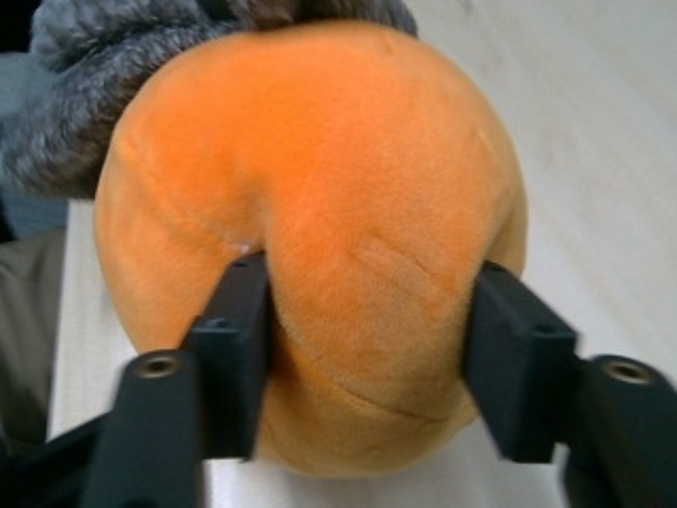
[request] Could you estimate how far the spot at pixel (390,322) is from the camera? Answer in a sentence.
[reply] It's 3.3 inches away.
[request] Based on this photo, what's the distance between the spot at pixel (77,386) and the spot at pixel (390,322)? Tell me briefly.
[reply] ~5.6 inches
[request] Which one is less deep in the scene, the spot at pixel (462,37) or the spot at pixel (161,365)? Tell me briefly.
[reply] The spot at pixel (161,365), by the look of it.
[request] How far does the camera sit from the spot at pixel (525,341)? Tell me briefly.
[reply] Around 2.7 inches.
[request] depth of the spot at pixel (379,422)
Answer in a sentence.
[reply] The spot at pixel (379,422) sits about 3.4 inches away.
